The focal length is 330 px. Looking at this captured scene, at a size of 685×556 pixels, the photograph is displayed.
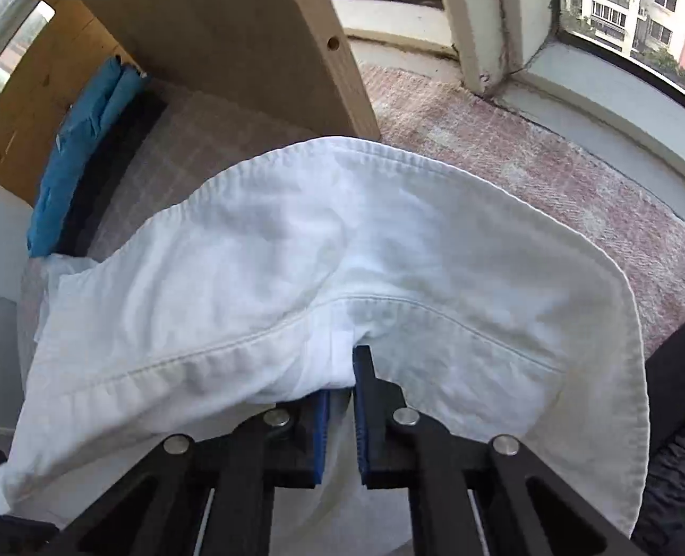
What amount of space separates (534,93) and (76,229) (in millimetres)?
473

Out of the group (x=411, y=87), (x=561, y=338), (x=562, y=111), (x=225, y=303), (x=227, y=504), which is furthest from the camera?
(x=411, y=87)

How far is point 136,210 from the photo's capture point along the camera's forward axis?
277 millimetres

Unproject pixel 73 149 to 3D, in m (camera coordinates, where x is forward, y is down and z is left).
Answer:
(0.250, -0.141, 0.303)

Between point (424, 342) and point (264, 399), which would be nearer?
point (264, 399)

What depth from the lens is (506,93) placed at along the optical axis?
0.150 metres

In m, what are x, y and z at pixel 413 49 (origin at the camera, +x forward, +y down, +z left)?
(0.182, -0.158, -0.050)

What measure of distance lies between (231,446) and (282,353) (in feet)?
0.096

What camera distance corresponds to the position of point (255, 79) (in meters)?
0.181

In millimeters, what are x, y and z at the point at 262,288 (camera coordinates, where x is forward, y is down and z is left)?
(87, 3, 22)

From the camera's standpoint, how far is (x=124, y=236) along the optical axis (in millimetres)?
275

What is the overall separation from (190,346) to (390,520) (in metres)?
0.112

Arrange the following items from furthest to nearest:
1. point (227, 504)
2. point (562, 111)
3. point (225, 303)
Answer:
point (562, 111)
point (225, 303)
point (227, 504)

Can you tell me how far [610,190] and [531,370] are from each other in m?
0.098

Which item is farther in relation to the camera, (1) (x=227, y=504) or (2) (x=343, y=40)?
(2) (x=343, y=40)

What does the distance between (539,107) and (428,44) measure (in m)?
0.085

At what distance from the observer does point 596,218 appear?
0.118 metres

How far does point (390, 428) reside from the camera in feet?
0.254

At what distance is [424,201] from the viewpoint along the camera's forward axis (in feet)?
0.382

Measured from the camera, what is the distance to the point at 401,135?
17.0 centimetres

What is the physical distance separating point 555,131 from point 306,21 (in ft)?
0.445

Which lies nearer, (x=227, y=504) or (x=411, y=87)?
(x=227, y=504)

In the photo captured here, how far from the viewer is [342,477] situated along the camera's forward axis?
4.88 inches
